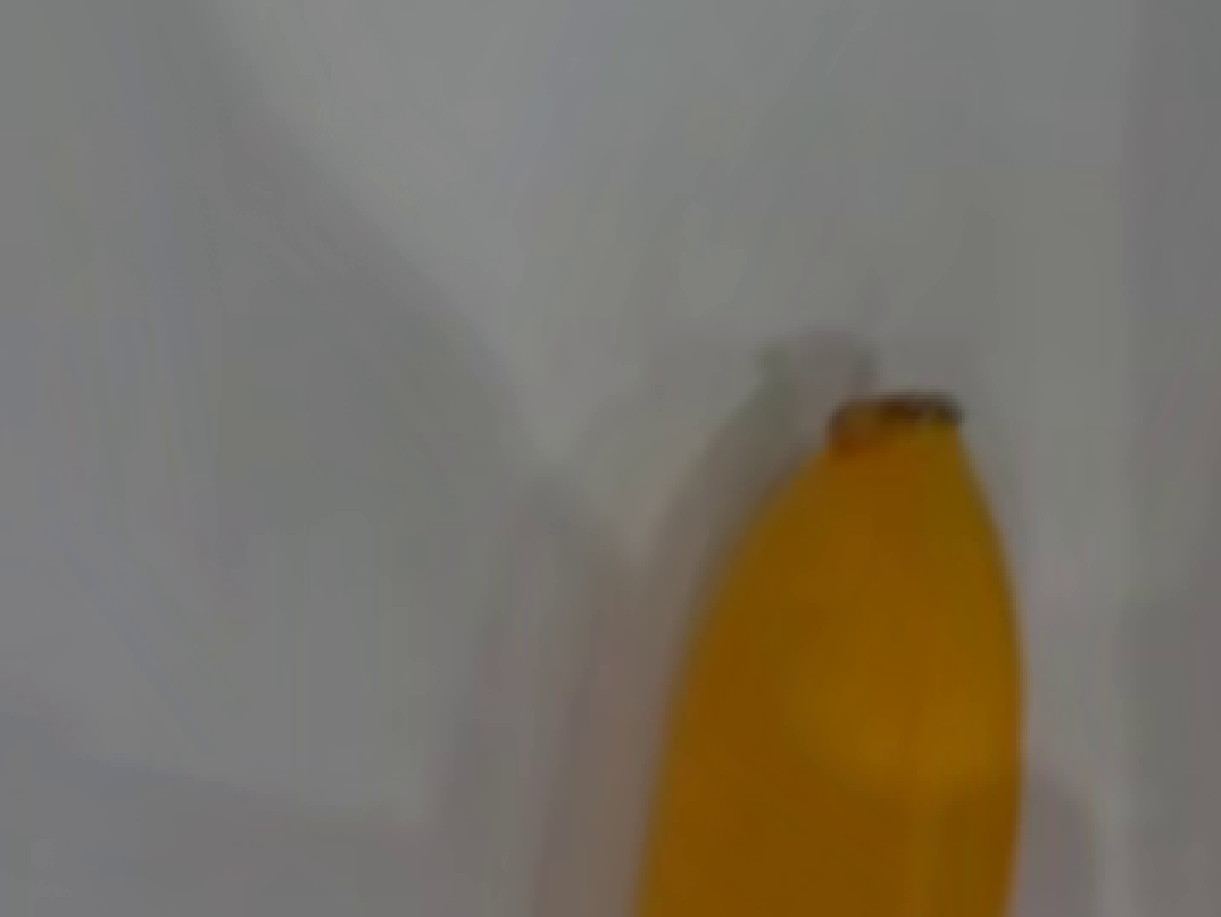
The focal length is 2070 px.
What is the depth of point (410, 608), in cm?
21.8
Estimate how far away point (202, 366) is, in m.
0.211
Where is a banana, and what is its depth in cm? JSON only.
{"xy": [827, 881], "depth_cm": 20.1}
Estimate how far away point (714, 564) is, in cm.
22.9
